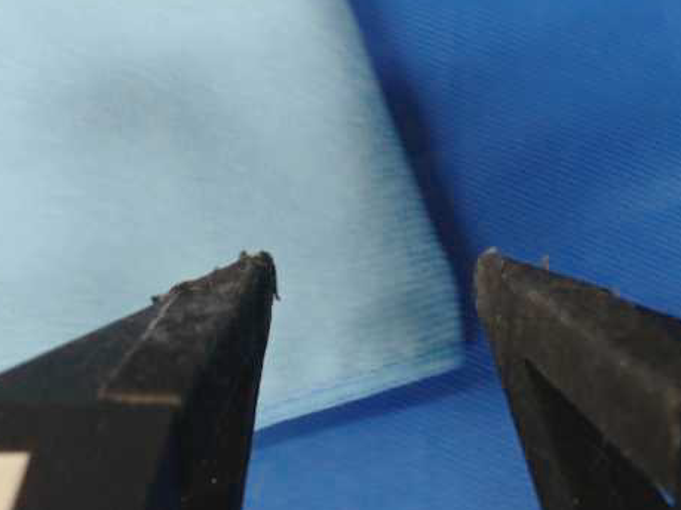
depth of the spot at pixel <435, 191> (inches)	8.6
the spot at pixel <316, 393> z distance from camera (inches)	8.2
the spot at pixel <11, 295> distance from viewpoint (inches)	8.3
